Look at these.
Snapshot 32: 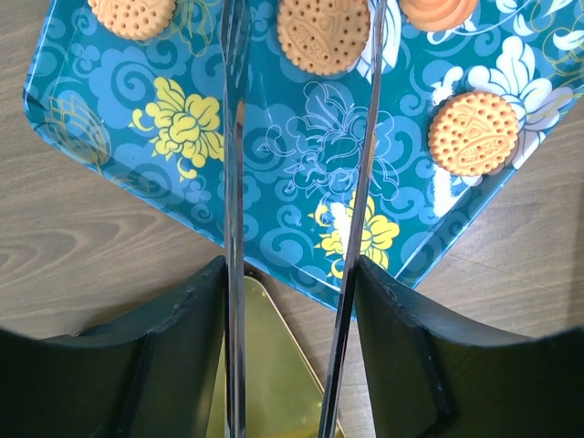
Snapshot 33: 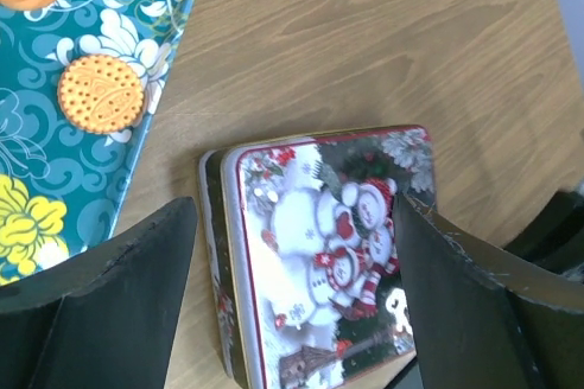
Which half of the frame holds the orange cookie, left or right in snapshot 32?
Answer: right
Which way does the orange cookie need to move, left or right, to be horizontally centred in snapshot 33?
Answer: right
